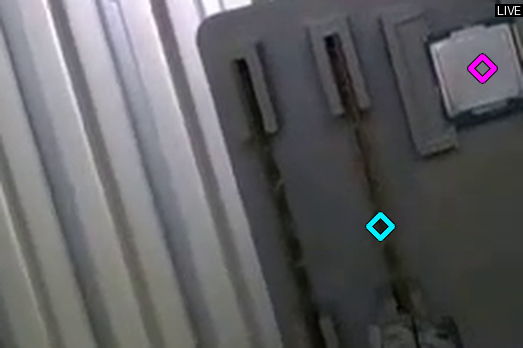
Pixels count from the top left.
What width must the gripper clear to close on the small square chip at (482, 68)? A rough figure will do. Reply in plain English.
A gripper closing on the small square chip at (482, 68) needs an opening of about 3 centimeters.
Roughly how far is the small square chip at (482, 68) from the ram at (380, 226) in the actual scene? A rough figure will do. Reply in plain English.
Straight-line distance, the small square chip at (482, 68) to the ram at (380, 226): 8 centimeters.
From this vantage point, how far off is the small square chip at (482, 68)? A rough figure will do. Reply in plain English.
Seen from the camera, the small square chip at (482, 68) lies at a depth of 36 centimeters.
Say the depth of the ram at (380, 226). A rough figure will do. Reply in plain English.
The picture puts the ram at (380, 226) at a depth of 37 centimeters.
